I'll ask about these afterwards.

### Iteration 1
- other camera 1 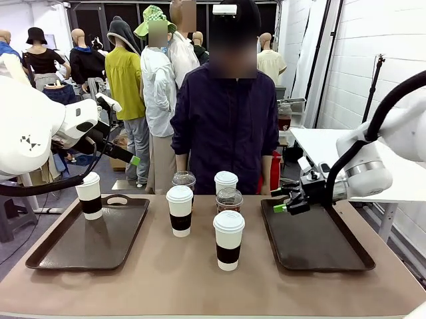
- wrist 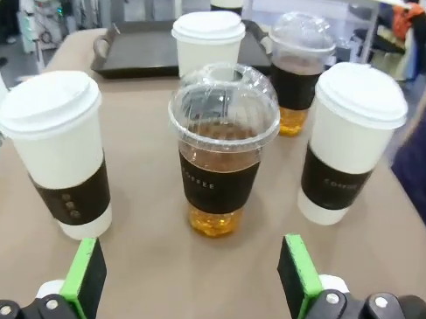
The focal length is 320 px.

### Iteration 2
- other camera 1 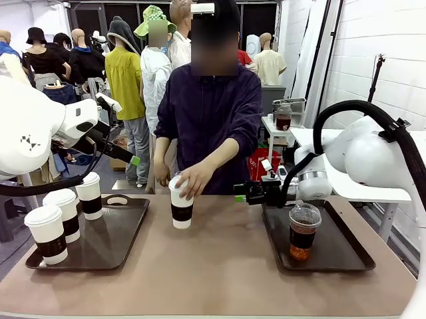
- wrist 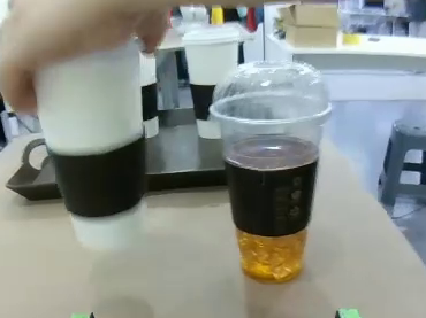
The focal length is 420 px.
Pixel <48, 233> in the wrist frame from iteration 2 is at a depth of 44.3 cm.
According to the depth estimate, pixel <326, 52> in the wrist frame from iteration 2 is 161.8 cm from the camera.
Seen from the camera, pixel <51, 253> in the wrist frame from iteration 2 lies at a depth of 40.9 cm.
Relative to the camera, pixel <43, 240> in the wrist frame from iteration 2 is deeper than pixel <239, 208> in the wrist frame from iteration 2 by 11.3 cm.
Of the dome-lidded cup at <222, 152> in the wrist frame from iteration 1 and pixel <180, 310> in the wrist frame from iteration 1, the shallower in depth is the dome-lidded cup at <222, 152> in the wrist frame from iteration 1.
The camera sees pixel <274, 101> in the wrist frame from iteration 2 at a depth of 27.8 cm.
